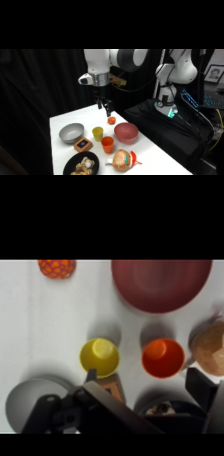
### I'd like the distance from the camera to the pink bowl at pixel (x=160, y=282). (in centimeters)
about 36.0 cm

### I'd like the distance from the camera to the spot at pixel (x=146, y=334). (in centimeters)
about 38.6 cm

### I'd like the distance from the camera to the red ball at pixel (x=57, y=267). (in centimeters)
about 31.7 cm

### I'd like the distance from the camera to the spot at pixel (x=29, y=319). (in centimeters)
about 39.2 cm

